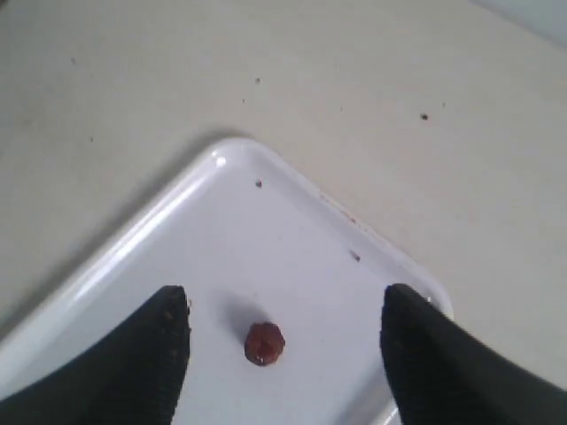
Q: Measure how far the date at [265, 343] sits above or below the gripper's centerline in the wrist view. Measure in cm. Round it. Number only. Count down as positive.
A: 9
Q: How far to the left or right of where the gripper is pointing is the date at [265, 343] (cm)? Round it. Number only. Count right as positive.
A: -1
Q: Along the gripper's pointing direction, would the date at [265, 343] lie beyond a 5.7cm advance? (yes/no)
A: Yes
